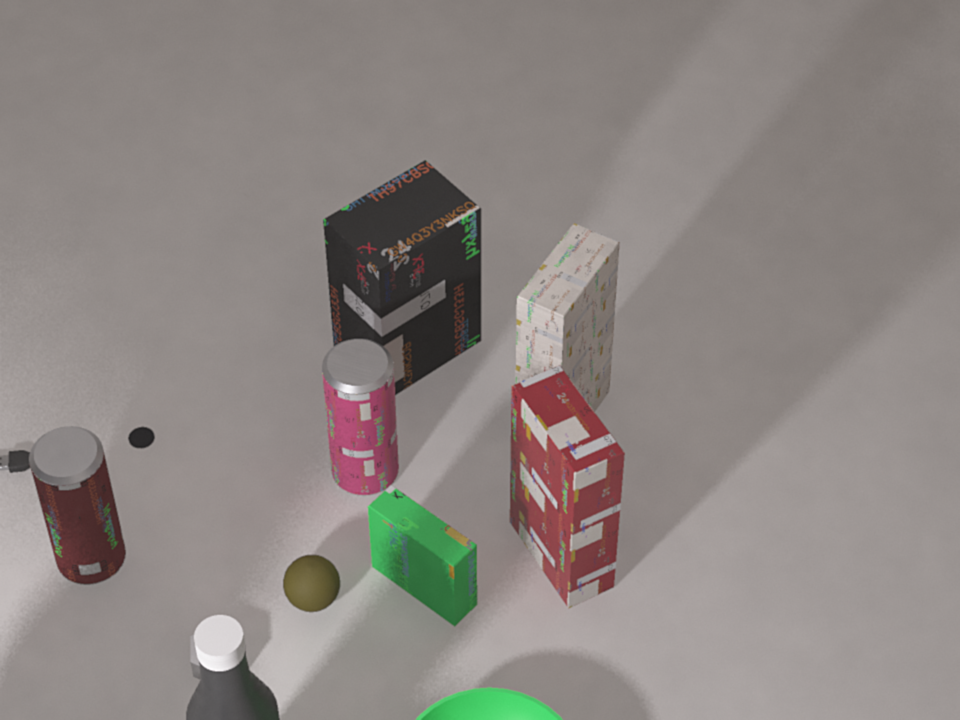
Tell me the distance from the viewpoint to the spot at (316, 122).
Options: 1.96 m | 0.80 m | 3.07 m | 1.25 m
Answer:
1.96 m
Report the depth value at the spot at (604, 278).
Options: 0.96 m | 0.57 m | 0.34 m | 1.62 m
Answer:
1.62 m
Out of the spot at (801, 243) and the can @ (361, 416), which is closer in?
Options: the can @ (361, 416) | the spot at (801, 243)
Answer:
the can @ (361, 416)
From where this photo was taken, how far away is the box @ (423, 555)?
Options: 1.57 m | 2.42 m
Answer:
1.57 m
